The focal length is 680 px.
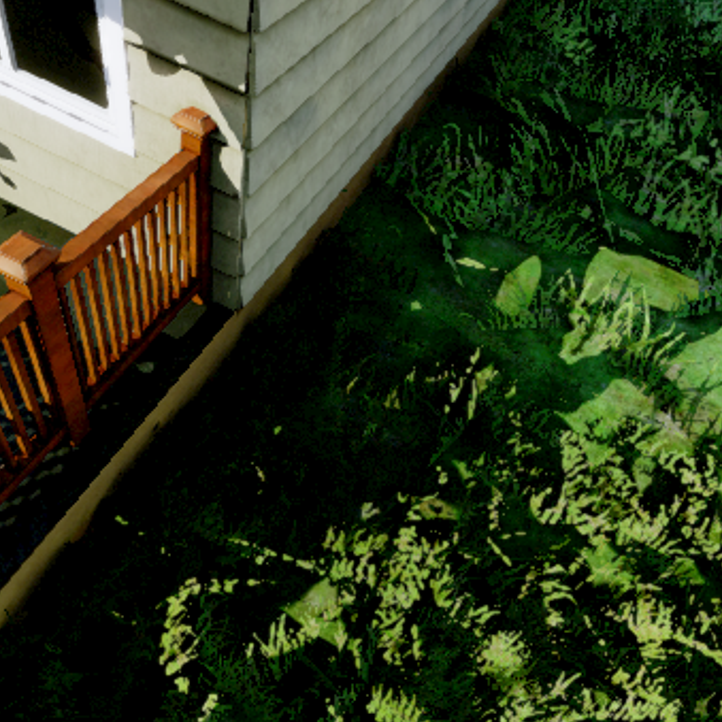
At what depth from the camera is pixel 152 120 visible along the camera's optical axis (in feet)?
8.87

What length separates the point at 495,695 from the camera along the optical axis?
2931mm

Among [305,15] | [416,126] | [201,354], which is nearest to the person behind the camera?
[305,15]

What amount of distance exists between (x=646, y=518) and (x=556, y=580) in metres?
0.60

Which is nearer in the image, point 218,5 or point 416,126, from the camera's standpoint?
point 218,5

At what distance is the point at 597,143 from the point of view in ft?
16.4

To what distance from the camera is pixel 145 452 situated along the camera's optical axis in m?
3.27

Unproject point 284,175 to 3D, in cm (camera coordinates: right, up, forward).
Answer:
(-34, 86, 308)

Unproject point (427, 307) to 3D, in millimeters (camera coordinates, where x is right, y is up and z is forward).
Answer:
(414, 340, 4129)

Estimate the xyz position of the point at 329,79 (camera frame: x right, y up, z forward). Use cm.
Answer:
(-14, 129, 301)

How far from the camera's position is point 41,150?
3.17 meters

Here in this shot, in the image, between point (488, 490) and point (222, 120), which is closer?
point (222, 120)

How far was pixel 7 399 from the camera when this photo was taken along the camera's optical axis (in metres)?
2.37

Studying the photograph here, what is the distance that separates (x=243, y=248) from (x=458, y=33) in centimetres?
307

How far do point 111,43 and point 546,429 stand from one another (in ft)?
9.19

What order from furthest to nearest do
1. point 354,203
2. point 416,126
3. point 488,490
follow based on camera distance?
point 416,126 → point 354,203 → point 488,490

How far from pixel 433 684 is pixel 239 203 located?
6.94ft

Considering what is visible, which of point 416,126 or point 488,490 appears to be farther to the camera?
point 416,126

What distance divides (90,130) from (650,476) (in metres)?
3.26

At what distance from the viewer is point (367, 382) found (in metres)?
3.66

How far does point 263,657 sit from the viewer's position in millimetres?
2981

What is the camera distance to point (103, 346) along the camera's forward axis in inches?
109

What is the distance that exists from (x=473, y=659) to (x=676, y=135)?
4.94 metres
